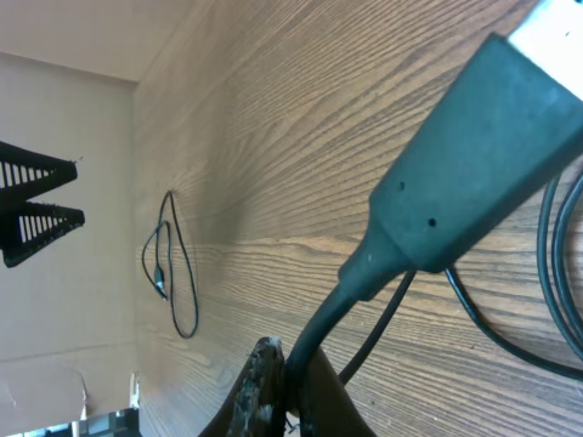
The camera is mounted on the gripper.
measured depth of the spot at (458, 266): 23.0 cm
depth of the spot at (329, 198): 33.1 cm
the spot at (120, 259) depth value: 92.2 cm
the spot at (317, 151) camera range: 34.4 cm
more distant of the spot at (305, 155) / the spot at (228, 24): the spot at (228, 24)
